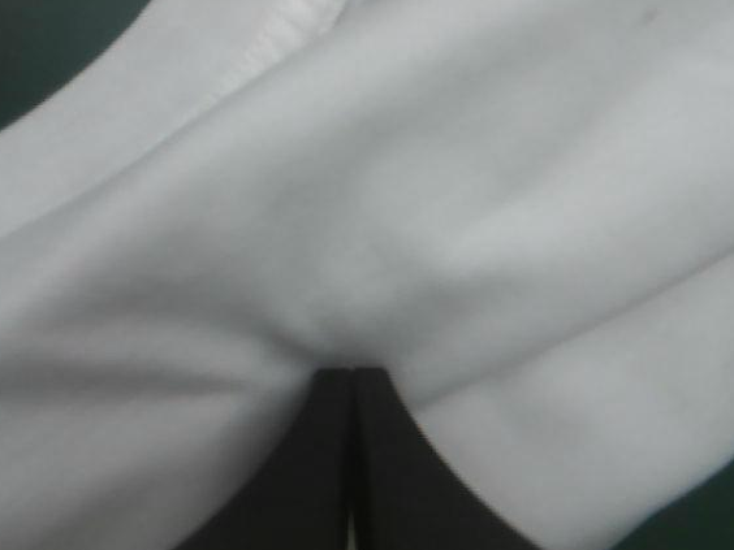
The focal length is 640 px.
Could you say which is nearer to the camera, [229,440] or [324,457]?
[324,457]

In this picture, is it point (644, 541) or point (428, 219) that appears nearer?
point (428, 219)

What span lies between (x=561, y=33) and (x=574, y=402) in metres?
0.071

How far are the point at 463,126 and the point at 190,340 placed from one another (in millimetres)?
60

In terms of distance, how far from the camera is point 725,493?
15.0cm

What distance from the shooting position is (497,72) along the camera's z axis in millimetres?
111

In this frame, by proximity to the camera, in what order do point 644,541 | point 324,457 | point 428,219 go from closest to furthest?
point 324,457 < point 428,219 < point 644,541

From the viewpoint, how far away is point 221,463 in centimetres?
11.9

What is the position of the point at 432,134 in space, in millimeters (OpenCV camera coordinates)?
(12, -25, 112)

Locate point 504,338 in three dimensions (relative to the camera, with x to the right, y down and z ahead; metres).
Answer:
(0.026, 0.012, 0.123)

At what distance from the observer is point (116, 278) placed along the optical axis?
0.334 feet

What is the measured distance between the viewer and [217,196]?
103 mm

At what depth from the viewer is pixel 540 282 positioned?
118 millimetres

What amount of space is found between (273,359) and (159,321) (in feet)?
0.071

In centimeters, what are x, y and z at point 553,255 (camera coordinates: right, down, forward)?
(3.3, -0.4, 11.7)

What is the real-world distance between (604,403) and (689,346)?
21 mm

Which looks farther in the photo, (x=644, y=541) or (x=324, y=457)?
(x=644, y=541)

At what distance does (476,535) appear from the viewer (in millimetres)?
70

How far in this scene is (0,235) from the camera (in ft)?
0.345

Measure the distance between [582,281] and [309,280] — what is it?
1.97 inches

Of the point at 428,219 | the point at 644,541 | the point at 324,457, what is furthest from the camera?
the point at 644,541

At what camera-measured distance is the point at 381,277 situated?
0.377 ft

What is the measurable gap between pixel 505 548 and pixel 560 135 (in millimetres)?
75
